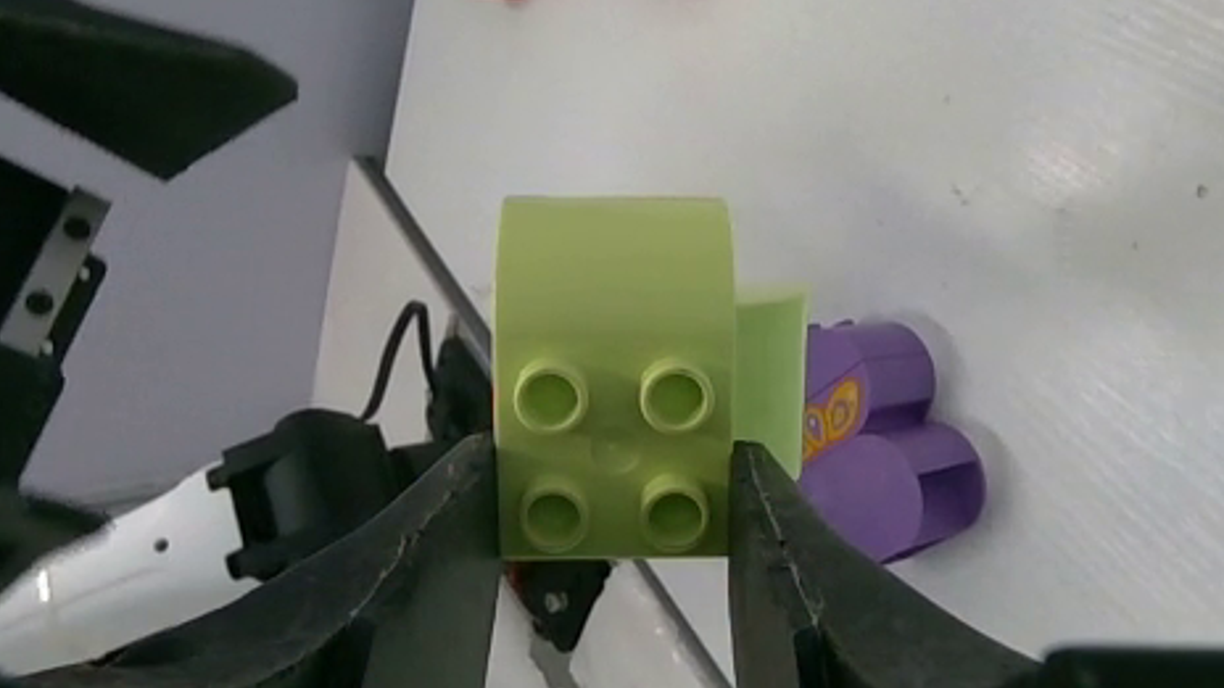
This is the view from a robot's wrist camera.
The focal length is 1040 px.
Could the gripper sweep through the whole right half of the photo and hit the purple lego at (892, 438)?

Yes.

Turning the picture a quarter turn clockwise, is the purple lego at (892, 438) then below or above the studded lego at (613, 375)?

Below.

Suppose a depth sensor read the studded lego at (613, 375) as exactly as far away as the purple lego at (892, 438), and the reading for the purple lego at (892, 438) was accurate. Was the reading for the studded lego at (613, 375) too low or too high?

Too high.

